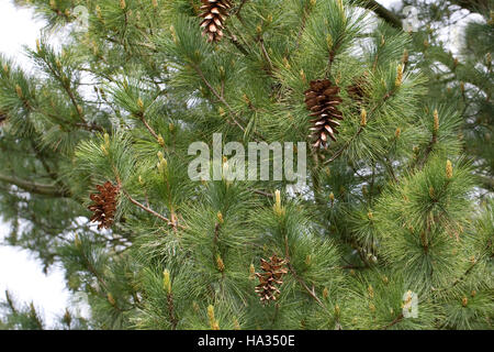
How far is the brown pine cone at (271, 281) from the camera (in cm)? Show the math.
Endpoints: (277, 256), (261, 301)
Real size ≈ 8.1 cm
Size in pixels = √((277 − 261)² + (301 − 256)²) = 48 px
Focal length ≈ 1560 px
Distance = focal length × real size ÷ size in pixels = 1560 × 8.1 ÷ 48 = 263.2 cm
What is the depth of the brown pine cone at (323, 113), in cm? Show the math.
Endpoints: (313, 79), (326, 146)
Real size ≈ 11.7 cm
Size in pixels = √((326 − 313)² + (146 − 79)²) = 68 px
Distance = focal length × real size ÷ size in pixels = 1560 × 11.7 ÷ 68 = 268.4 cm
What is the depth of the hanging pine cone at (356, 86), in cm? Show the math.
Endpoints: (358, 76), (358, 101)
Real size ≈ 4.6 cm
Size in pixels = 101 − 76 = 25 px
Distance = focal length × real size ÷ size in pixels = 1560 × 4.6 ÷ 25 = 287.0 cm
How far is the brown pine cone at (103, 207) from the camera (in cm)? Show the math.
Endpoints: (107, 180), (99, 229)
Real size ≈ 8.4 cm
Size in pixels = √((107 − 99)² + (229 − 180)²) = 50 px
Distance = focal length × real size ÷ size in pixels = 1560 × 8.4 ÷ 50 = 262.1 cm
